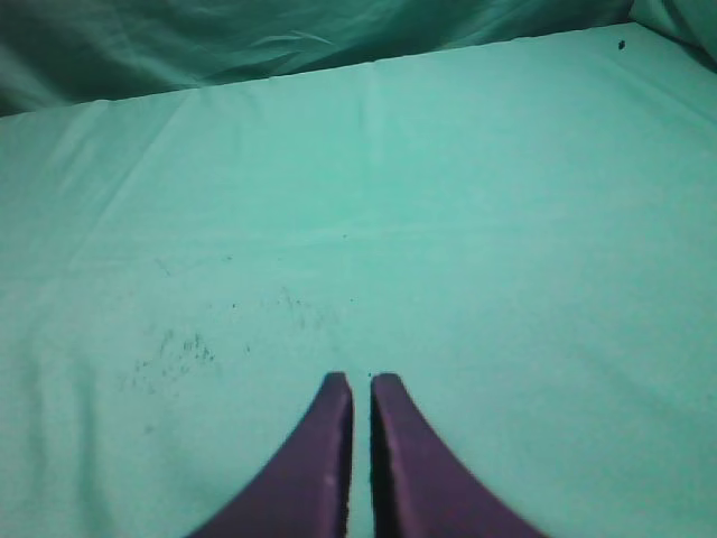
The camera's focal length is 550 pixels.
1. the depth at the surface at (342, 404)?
~9.8 centimetres
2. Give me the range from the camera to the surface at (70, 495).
~27.0 centimetres
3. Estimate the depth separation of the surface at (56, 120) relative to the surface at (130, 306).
~32.0 centimetres
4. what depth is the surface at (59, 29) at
~72.3 centimetres
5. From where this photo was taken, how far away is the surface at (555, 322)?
~30.1 centimetres
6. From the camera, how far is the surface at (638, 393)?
~25.9 centimetres
